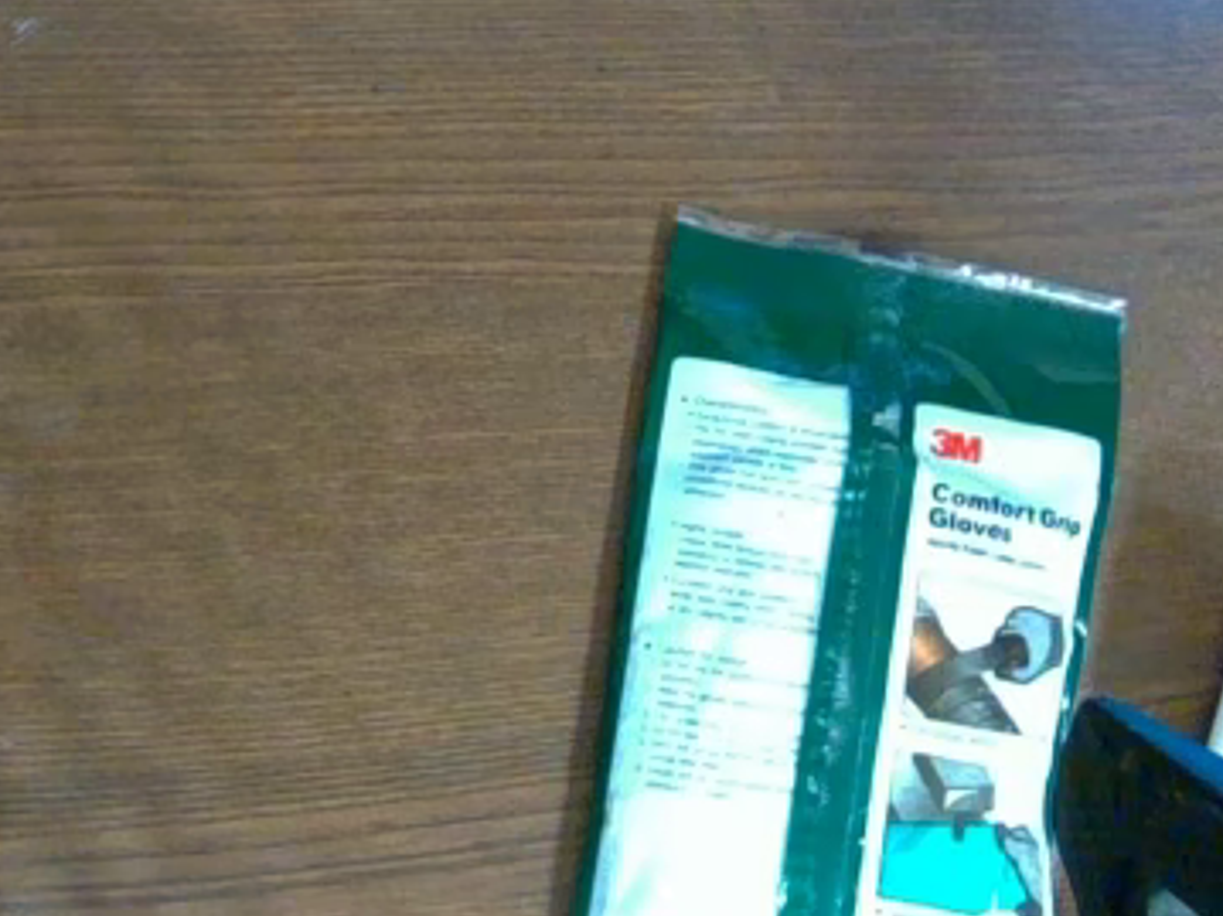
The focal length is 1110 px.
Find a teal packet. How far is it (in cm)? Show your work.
Location: (880, 406)
Edge pixels: (622, 599), (1081, 663)
Apparent size = √((1081 − 622)² + (663 − 599)²) = 463 px
Actual size ≈ 13.2 cm
Distance = focal length × actual size ÷ apparent size = 1110 × 13.2 ÷ 463 = 31.6 cm
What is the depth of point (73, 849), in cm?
29.3
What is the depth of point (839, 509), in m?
0.31
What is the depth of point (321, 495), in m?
0.31
